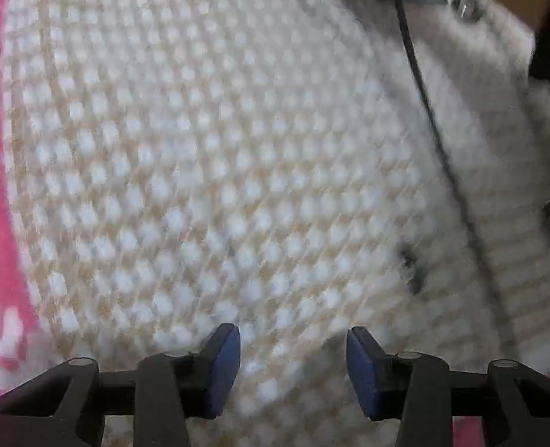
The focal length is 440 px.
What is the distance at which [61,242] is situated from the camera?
15.4cm

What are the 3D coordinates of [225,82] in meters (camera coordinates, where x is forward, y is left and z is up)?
(0.198, 0.024, 0.067)

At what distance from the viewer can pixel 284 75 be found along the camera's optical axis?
20.9 cm

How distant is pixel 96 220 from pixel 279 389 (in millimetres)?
97

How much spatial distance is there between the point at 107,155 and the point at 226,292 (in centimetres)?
7.5

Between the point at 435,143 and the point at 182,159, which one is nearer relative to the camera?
the point at 182,159

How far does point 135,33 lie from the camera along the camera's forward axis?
0.634 feet

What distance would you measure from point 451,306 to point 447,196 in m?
0.059

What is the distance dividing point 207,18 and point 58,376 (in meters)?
0.188

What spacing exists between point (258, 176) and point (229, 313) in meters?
0.060

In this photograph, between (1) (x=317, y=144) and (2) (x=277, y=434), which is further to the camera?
(1) (x=317, y=144)

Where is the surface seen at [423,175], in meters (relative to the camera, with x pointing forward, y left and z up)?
(0.215, -0.076, 0.025)

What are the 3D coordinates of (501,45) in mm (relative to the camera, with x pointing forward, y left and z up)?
(280, -171, 137)

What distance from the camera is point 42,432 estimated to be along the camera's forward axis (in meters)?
0.063

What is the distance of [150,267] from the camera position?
0.530 ft

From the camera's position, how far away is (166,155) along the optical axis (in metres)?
0.177

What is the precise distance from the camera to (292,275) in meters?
0.178

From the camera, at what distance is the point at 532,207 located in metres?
0.236

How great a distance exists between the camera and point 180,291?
0.533 feet

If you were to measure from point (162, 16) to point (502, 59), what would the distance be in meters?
0.238
